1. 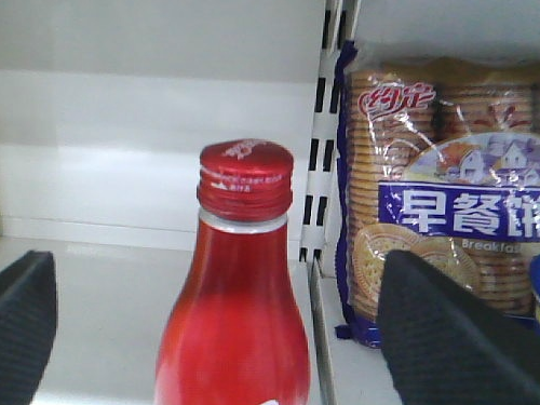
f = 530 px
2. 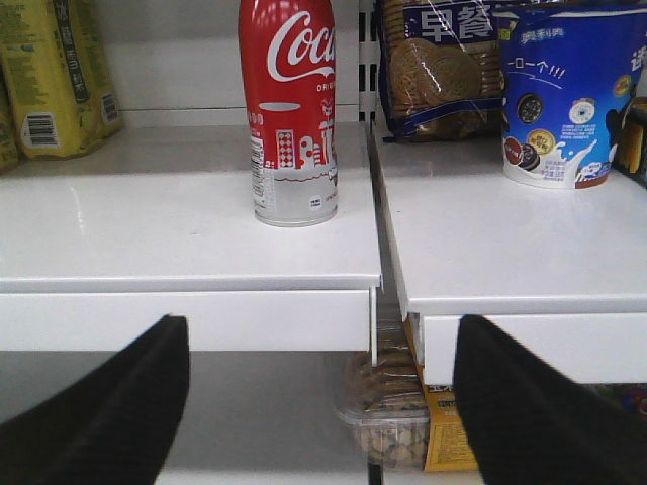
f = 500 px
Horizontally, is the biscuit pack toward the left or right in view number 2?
left

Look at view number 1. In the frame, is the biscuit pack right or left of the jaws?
right

